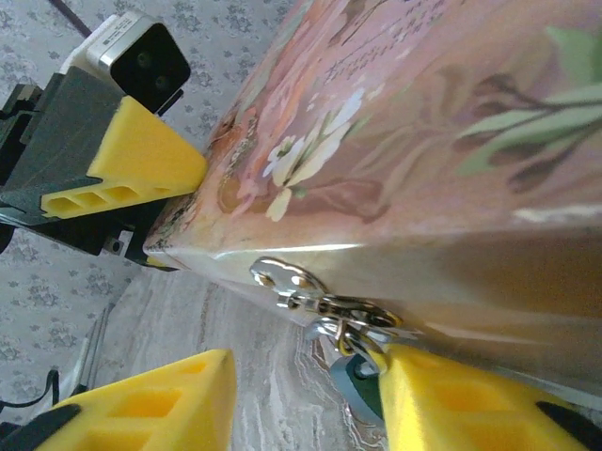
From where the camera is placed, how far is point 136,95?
0.688 feet

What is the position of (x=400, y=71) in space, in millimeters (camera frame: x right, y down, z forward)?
(17, -27, 65)

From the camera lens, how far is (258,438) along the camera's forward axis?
17.0 centimetres

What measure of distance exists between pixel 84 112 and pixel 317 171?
11.2 centimetres

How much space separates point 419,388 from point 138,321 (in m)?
0.44

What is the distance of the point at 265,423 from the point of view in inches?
6.75

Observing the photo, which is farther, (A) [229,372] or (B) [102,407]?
(A) [229,372]

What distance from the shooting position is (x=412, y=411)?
2.59 inches

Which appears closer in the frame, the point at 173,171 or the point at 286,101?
the point at 286,101

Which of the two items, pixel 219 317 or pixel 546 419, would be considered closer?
pixel 546 419

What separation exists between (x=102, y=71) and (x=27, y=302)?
1.957 feet

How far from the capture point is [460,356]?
8.5 centimetres

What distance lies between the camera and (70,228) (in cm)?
18.2

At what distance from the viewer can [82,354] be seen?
1.909 feet

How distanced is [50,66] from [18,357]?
0.49 m

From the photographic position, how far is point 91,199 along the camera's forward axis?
0.476ft

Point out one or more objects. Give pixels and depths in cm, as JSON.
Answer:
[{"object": "silvery hasp", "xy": [279, 276], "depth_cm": 7.8}, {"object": "padlock", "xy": [350, 329], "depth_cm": 7.8}]

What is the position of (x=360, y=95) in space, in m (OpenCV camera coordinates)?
(0.012, -0.026, 0.073)
